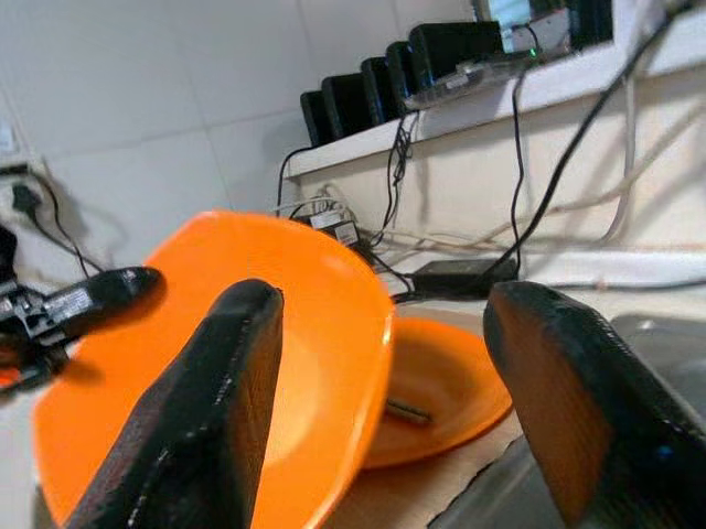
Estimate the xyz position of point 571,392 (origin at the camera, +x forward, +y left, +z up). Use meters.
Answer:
(0.067, -0.033, -0.020)

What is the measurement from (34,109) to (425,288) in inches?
26.72

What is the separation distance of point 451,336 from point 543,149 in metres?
0.232

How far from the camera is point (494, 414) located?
306 millimetres

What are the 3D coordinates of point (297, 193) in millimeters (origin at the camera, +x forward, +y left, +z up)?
(943, 117, 140)

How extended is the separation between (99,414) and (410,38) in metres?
0.582

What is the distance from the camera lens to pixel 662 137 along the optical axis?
1.306ft

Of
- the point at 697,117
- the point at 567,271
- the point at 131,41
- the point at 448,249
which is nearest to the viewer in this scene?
the point at 697,117

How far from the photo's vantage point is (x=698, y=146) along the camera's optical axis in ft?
1.249

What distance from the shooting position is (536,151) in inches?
19.44

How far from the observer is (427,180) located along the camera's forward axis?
2.131 feet

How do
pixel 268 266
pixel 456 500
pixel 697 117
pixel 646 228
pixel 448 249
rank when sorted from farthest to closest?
pixel 448 249 → pixel 646 228 → pixel 697 117 → pixel 268 266 → pixel 456 500

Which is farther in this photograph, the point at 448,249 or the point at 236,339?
the point at 448,249

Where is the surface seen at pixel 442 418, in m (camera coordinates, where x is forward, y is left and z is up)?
(0.327, -0.067, -0.118)

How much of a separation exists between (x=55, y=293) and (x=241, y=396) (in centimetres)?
27.6

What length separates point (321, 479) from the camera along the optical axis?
206 millimetres

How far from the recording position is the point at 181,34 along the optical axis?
0.825 metres

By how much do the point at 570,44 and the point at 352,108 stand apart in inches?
15.60

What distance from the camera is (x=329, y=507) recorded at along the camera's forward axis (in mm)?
189

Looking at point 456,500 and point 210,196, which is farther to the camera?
point 210,196

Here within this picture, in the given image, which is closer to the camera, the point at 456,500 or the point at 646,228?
the point at 456,500

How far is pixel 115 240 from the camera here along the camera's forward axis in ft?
2.534

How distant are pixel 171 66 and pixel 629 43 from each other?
0.745 m
